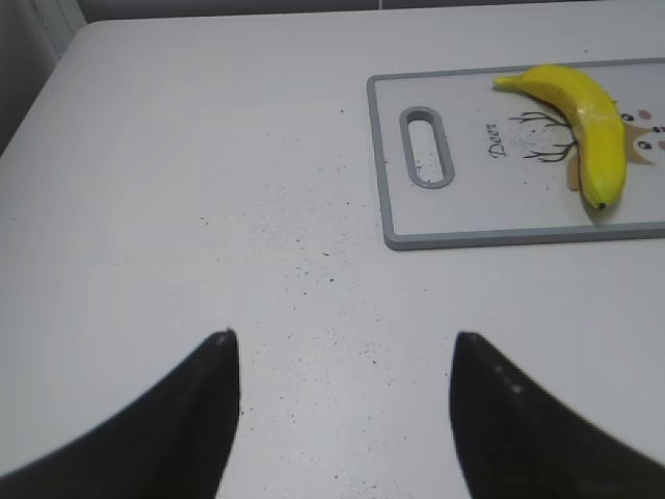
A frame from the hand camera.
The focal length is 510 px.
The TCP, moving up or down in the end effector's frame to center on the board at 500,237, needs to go 7.0 centimetres down.
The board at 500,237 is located 31.1 centimetres from the end effector's fingertips.
